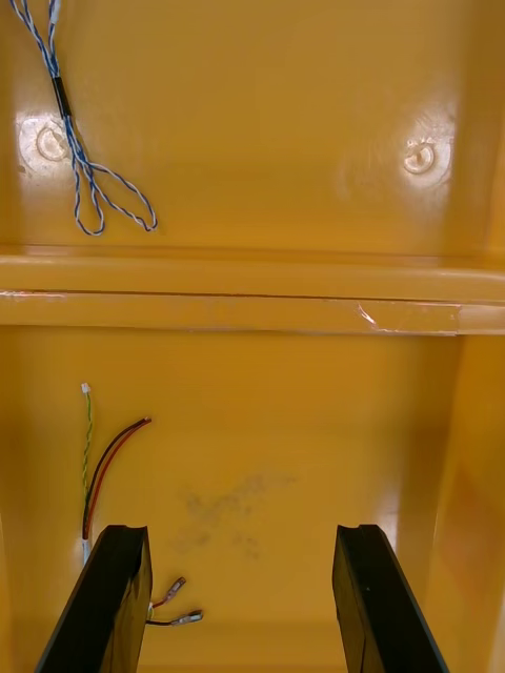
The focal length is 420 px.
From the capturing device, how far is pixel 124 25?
218 millimetres

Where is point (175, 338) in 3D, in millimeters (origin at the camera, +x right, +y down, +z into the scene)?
(-42, 1, 256)

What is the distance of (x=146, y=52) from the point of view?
0.725ft

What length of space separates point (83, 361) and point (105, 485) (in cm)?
8.6

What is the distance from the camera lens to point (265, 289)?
0.186 metres

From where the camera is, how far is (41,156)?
0.760 feet

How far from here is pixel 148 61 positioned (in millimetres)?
222

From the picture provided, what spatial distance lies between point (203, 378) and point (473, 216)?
0.190m

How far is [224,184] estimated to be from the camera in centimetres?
23.7

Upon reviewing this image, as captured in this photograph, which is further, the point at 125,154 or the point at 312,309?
the point at 125,154

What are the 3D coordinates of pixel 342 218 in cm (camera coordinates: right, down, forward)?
(5.8, -6.9, 24.3)

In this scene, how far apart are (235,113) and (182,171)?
0.043 m

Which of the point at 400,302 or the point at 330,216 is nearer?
the point at 400,302

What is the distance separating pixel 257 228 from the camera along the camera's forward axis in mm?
243

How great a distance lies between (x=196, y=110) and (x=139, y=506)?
24.9 centimetres

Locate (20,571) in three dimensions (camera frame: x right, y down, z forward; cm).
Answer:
(-15.6, 16.5, 28.7)

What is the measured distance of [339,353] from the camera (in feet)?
0.856

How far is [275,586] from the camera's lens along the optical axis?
29.4cm

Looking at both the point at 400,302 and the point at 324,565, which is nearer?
the point at 400,302

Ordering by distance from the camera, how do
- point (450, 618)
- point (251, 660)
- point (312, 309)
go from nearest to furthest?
point (312, 309) < point (450, 618) < point (251, 660)

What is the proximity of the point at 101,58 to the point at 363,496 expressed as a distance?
310 mm

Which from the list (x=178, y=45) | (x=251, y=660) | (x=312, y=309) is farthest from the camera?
(x=251, y=660)
